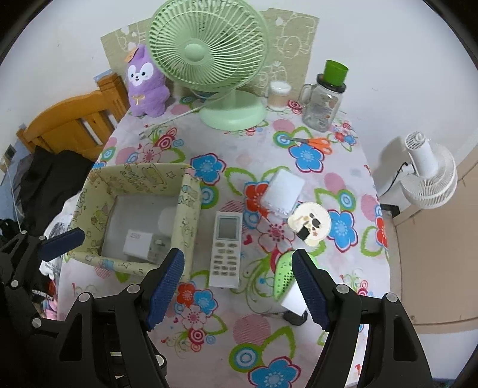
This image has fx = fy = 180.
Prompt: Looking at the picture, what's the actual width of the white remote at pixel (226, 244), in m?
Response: 0.043 m

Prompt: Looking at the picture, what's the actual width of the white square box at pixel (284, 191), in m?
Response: 0.056 m

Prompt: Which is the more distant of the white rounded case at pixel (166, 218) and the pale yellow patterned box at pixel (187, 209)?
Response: the white rounded case

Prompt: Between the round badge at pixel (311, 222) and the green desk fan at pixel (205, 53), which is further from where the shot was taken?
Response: the round badge

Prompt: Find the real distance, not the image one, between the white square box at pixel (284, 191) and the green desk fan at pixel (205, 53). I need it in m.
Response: 0.263 m

